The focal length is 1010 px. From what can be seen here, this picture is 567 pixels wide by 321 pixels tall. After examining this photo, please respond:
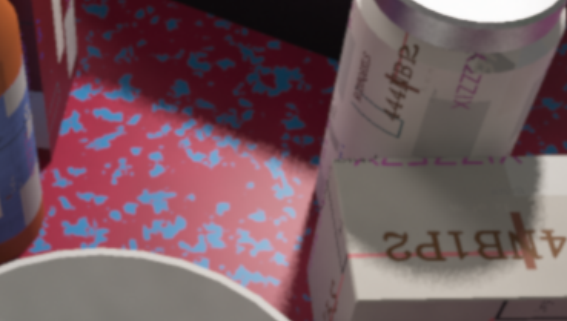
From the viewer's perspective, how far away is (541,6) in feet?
1.168

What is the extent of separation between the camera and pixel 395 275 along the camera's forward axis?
358mm

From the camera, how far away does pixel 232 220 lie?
0.463 meters

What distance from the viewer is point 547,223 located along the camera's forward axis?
1.244 ft

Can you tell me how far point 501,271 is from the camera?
1.193 feet
